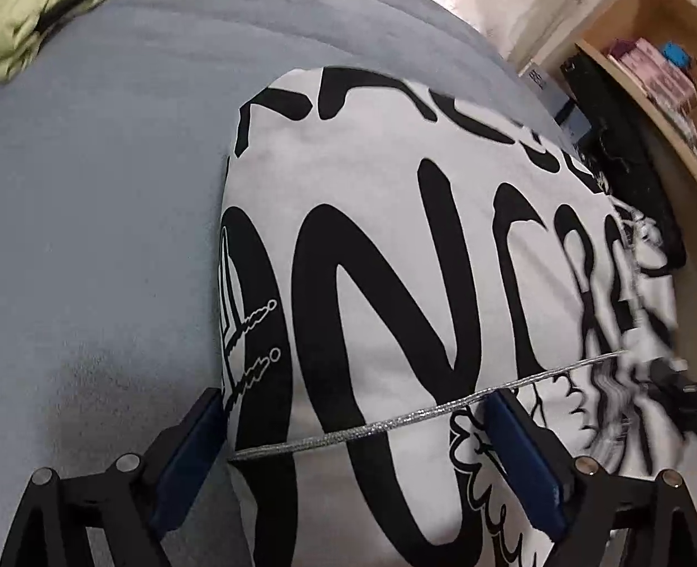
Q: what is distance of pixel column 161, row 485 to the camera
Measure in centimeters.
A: Roughly 5.9 centimetres from the viewpoint.
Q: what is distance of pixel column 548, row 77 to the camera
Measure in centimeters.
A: Roughly 90.9 centimetres from the viewpoint.
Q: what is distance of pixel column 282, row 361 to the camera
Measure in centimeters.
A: Roughly 10.0 centimetres from the viewpoint.
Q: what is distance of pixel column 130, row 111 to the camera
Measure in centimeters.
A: Roughly 15.7 centimetres from the viewpoint.
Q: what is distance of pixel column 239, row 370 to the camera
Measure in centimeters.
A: Roughly 10.3 centimetres from the viewpoint.
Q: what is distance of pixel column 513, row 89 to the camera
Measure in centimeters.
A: Roughly 56.1 centimetres from the viewpoint.
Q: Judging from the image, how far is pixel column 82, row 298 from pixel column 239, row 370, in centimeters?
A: approx 7.6 centimetres
